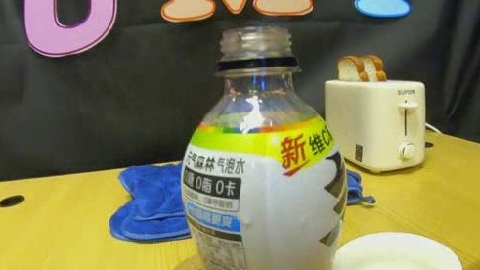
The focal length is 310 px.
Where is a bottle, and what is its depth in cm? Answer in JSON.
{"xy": [263, 223], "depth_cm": 9.3}
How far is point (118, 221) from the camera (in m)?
0.361
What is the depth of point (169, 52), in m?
0.632
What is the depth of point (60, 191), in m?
0.500
